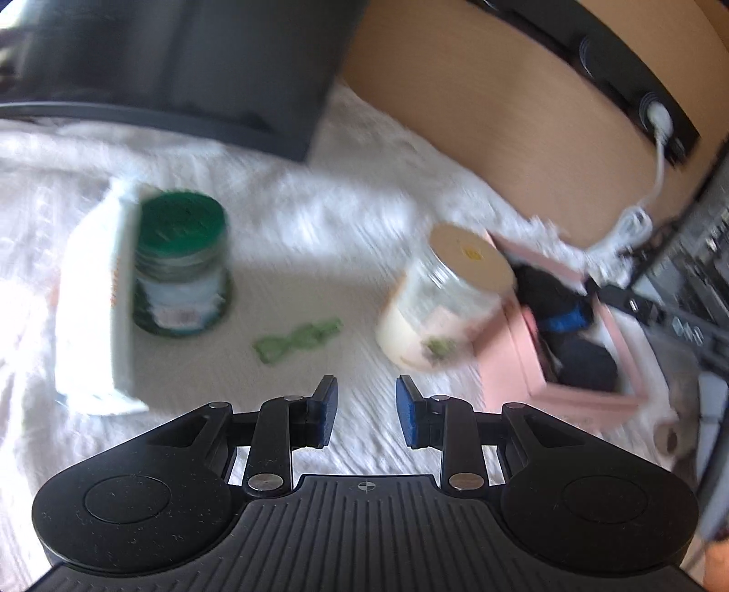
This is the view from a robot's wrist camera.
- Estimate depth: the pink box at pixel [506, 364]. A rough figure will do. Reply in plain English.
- 11 inches.
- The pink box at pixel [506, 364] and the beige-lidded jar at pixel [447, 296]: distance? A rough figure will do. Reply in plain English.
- approx 4 inches
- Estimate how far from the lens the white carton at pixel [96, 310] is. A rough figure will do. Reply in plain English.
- 5 inches.
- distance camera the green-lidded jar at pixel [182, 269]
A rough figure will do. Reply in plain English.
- Somewhere near 7 inches.
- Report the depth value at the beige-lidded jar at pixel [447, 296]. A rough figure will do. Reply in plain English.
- 9 inches.
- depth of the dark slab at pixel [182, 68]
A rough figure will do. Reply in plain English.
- The depth is 8 inches.
